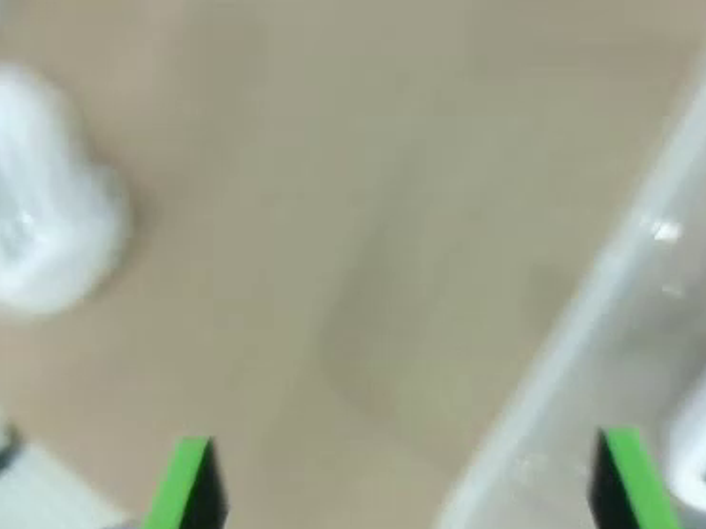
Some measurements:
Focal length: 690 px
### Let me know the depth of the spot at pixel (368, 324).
394 mm

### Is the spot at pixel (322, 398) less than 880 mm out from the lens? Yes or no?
yes

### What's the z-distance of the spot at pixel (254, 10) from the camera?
385 mm

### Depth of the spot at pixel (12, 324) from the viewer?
497 mm

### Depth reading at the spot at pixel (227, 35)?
393 mm

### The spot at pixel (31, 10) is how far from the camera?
442 mm

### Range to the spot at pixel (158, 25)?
408 mm

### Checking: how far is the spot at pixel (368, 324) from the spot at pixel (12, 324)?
293 mm

